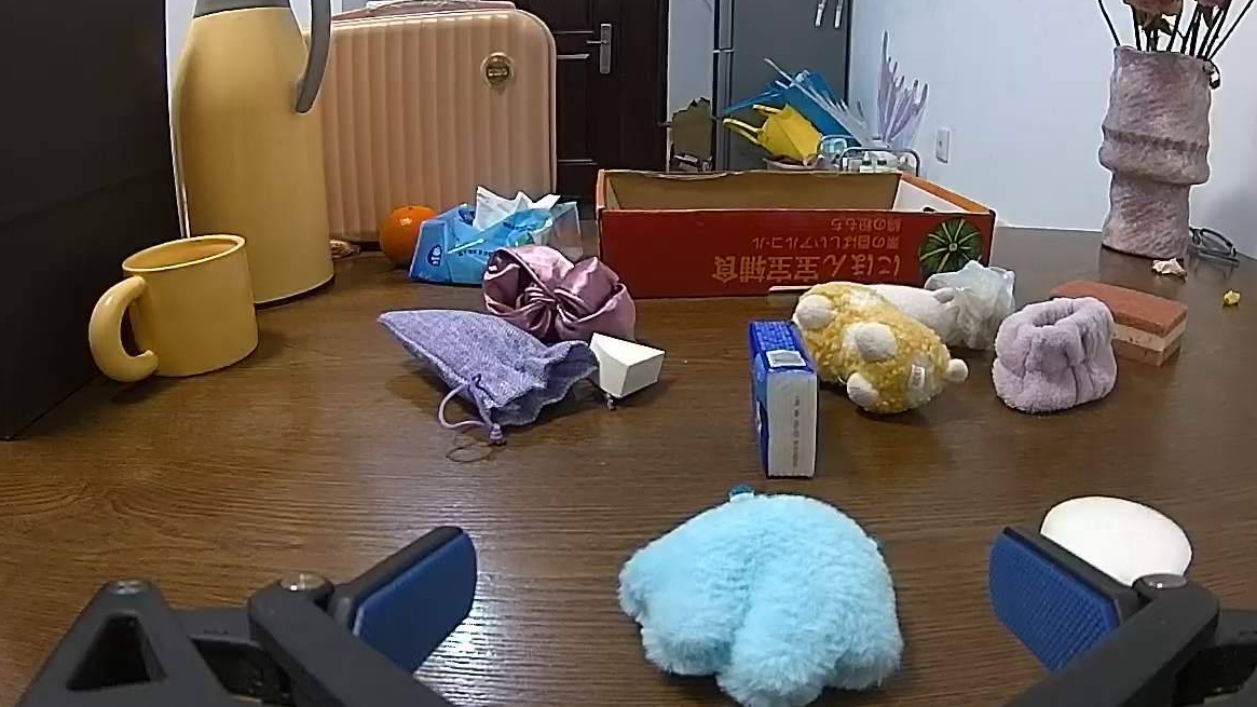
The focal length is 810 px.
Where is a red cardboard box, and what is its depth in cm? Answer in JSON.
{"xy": [741, 231], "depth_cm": 62.6}
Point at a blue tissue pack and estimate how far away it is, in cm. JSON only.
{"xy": [783, 377], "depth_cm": 35.9}
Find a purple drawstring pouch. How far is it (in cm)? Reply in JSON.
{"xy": [496, 367], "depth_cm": 42.6}
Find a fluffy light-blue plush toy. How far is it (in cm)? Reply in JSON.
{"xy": [772, 596], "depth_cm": 24.2}
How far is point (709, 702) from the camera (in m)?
0.237
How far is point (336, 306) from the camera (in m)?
0.603
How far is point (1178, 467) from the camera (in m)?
0.383
